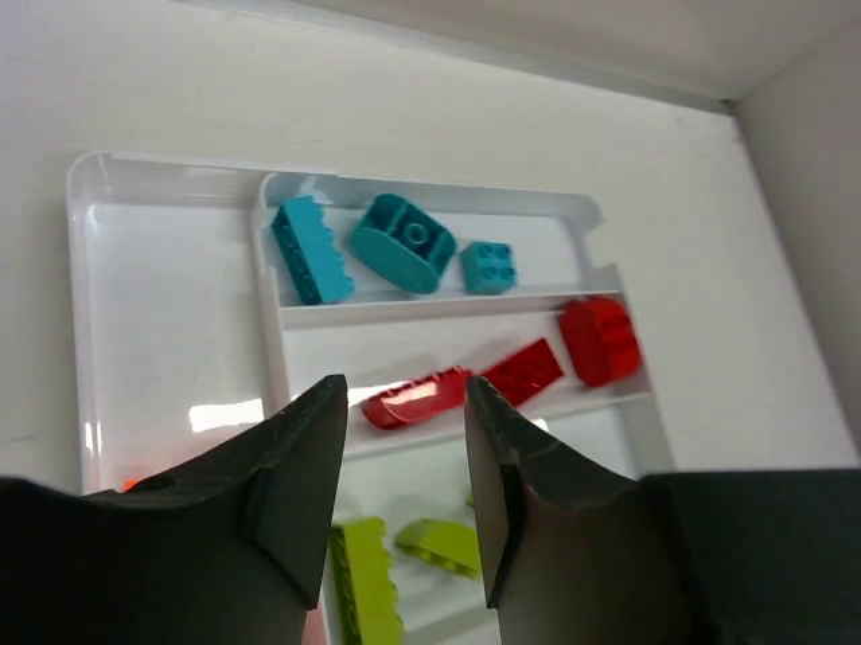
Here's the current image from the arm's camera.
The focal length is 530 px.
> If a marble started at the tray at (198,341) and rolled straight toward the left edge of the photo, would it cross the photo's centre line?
No.
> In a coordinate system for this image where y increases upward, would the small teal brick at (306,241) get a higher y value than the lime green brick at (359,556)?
Yes.
